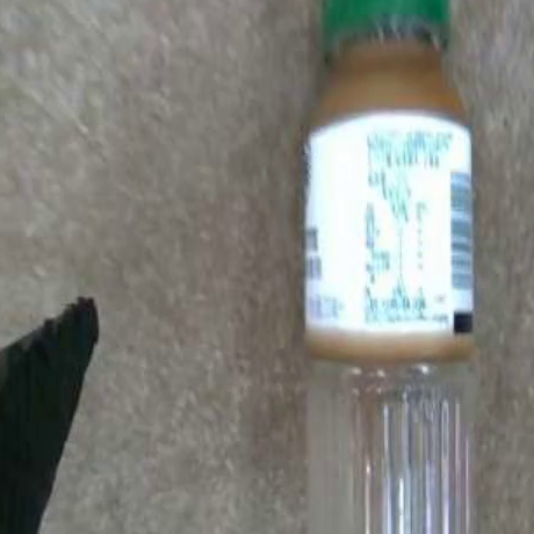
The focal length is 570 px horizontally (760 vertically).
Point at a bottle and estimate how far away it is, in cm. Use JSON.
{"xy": [389, 150], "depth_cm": 17.2}
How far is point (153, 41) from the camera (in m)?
0.210
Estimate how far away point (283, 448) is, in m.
0.224
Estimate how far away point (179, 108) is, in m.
0.212
